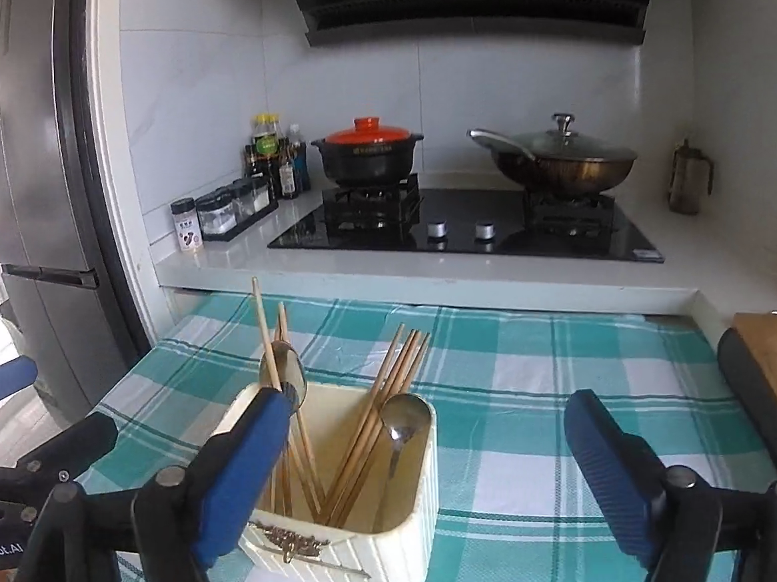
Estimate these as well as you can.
The gripper is over the stove at 412,218 and must go to the wok at 560,161. Which way across the image should it move, left or right?
Right
Measuring each object's horizontal distance from the right edge of the image, which is closer, the stove at 412,218 or the wok at 560,161?
The wok
